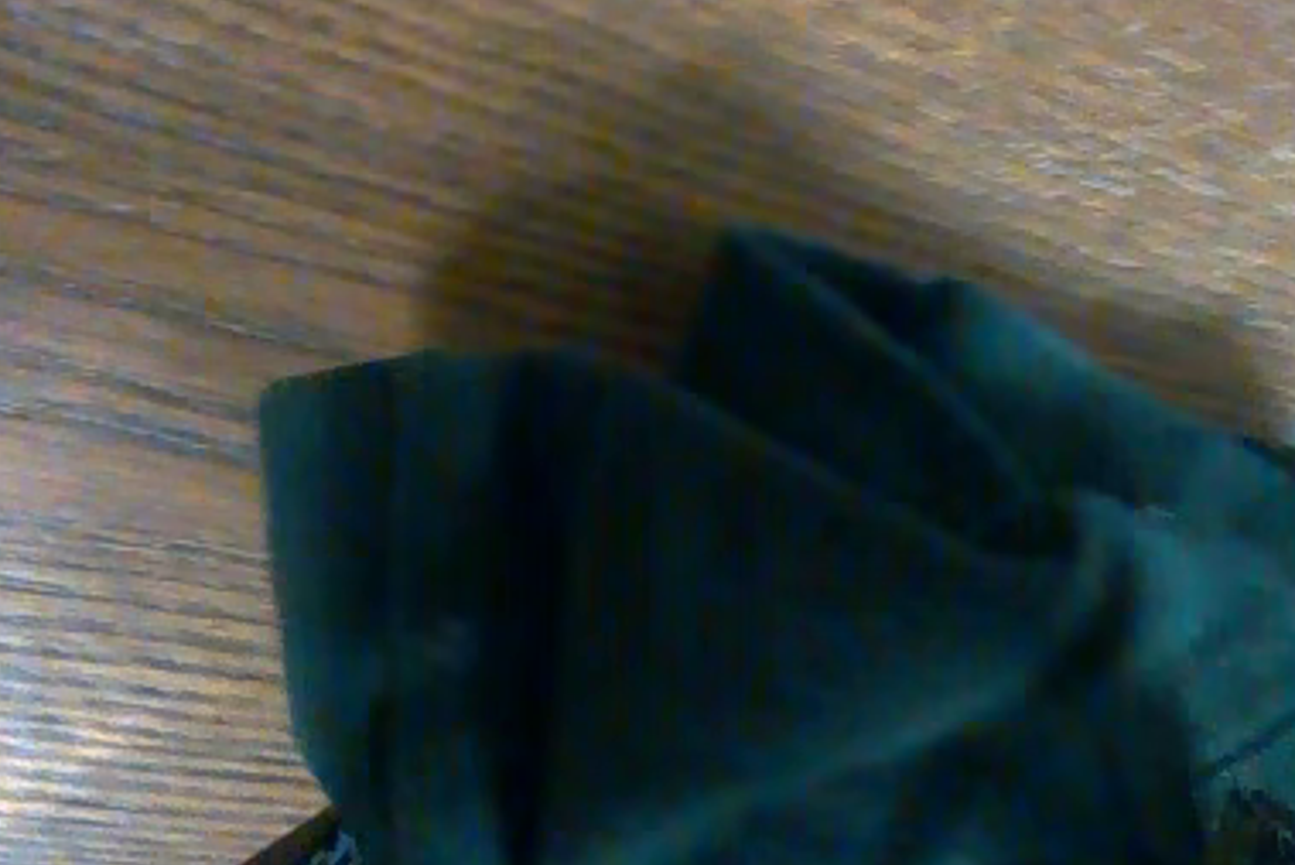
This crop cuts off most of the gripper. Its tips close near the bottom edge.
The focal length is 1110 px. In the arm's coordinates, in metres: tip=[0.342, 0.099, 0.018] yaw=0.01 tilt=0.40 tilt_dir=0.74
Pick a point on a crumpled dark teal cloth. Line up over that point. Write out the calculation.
Crumpled dark teal cloth: pixel (842, 634)
Going straight down, the gripper lands at: (795, 856)
Error right in the image ≈ 0.003 m
Error up in the image ≈ 0.021 m
Image right, in the arm's axes = (cos(yaw), sin(yaw)) = (cos(0.01), sin(0.01)) = (1.000, 0.010)
Image up, in the arm's axes = (-sin(yaw), cos(yaw)) = (-0.010, 1.000)
Move = error right × image right + error up × image up = 0.003 × (1.000, 0.010) + 0.021 × (-0.010, 1.000) = (0.003, 0.021) m
Goal = tip + move = (0.342, 0.099) + (0.003, 0.021) = (0.345, 0.120) m
Distance to move = √(0.003² + 0.021²) = 0.021 m
Lined up before the move (within 0.02 m)? 0.021 ≥ 0.02, so no
